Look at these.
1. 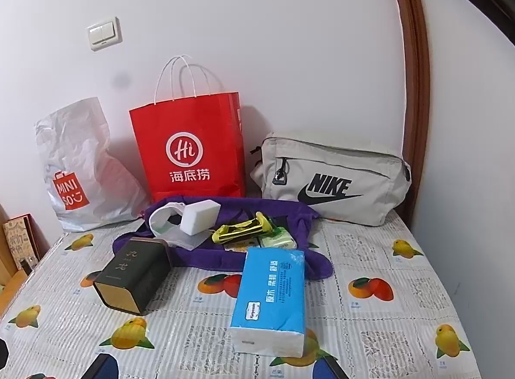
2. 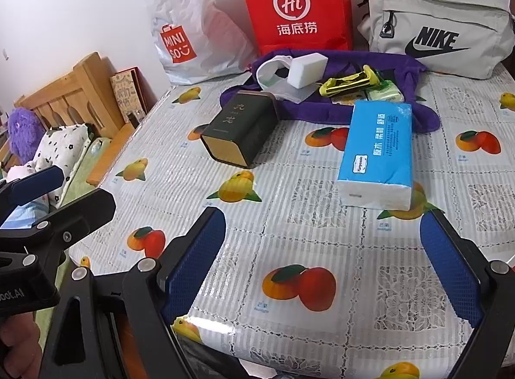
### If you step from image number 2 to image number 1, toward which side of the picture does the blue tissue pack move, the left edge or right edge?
Left edge.

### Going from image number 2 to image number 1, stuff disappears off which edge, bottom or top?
Bottom.

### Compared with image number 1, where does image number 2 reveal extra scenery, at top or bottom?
Bottom.

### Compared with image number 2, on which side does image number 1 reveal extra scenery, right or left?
Right.

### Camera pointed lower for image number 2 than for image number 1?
Yes.

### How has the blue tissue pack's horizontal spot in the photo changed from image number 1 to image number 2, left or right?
Right.

